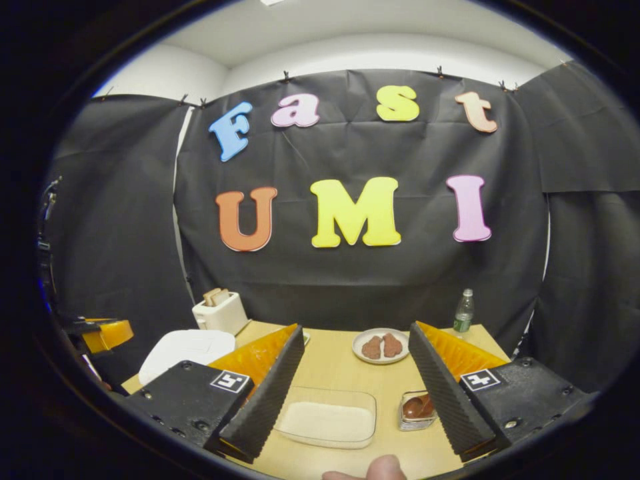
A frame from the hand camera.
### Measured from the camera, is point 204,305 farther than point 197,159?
No.

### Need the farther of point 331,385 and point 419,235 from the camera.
Point 419,235.

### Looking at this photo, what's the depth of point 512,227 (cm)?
62.8 cm.

